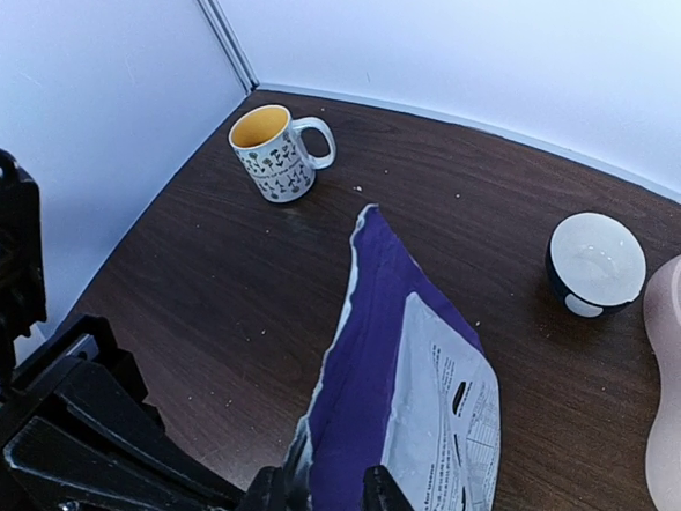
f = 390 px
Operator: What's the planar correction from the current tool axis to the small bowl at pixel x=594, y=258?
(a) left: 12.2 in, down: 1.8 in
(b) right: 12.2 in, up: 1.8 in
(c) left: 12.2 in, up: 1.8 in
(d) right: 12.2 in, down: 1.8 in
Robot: (d) right: 12.2 in, down: 1.8 in
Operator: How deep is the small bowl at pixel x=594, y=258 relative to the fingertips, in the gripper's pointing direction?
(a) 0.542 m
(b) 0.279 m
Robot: (b) 0.279 m
